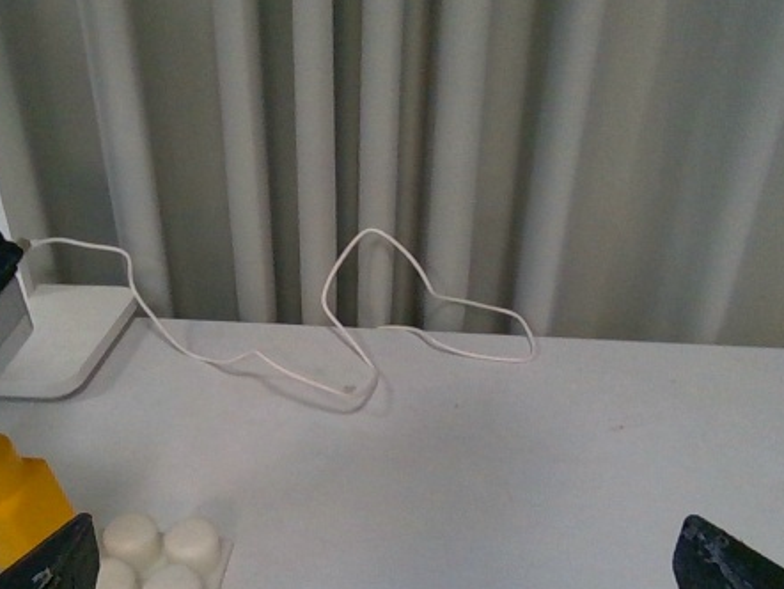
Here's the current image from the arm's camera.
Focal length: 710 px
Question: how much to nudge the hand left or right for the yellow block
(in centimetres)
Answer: Left 12.7cm

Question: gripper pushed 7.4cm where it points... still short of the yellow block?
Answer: Yes

